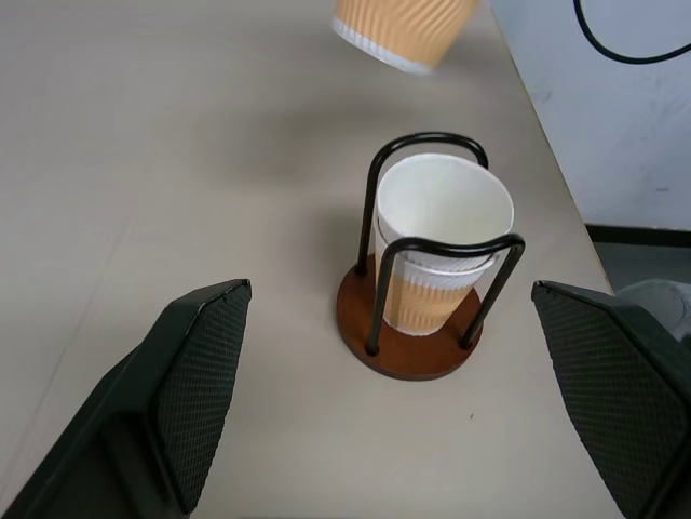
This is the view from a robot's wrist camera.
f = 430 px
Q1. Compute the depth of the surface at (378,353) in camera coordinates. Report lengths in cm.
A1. 27.7 centimetres

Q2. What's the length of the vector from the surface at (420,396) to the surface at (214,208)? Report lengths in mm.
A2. 218 millimetres

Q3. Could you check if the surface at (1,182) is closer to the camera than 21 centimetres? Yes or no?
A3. no

